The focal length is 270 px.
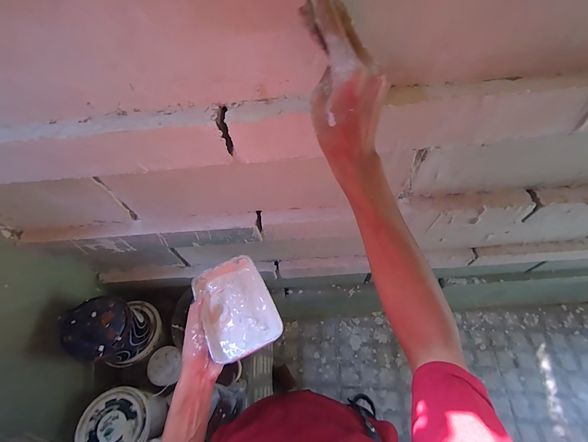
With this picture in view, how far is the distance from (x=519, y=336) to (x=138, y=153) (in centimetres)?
186.1

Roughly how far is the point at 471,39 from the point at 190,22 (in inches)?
13.40

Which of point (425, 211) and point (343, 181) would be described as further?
point (425, 211)

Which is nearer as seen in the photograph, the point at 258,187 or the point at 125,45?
the point at 125,45

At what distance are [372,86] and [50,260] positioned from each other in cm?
82.0

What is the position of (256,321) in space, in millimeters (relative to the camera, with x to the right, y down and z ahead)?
(-62, 167, 448)

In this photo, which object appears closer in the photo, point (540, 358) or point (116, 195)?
point (116, 195)

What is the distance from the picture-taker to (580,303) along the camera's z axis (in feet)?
4.712

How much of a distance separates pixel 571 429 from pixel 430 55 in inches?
69.50

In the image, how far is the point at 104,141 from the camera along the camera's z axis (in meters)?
0.383

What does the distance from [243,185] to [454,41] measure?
438 mm

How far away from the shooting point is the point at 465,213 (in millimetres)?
594

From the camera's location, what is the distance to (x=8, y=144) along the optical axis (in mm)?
378

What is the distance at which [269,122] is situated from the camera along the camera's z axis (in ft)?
1.260

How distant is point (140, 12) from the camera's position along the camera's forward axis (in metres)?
0.298

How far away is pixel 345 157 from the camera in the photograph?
27.7 cm

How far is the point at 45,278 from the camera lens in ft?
2.157

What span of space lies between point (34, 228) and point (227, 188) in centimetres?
47.4

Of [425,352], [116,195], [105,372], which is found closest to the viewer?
[425,352]

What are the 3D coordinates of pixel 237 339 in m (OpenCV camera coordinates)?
(-0.091, 0.192, 0.437)

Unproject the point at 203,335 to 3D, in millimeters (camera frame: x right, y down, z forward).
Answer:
(-138, 174, 410)

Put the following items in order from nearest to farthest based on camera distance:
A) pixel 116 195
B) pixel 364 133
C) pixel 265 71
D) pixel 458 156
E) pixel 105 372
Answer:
pixel 364 133, pixel 265 71, pixel 458 156, pixel 116 195, pixel 105 372

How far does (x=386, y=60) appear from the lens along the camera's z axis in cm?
34.6
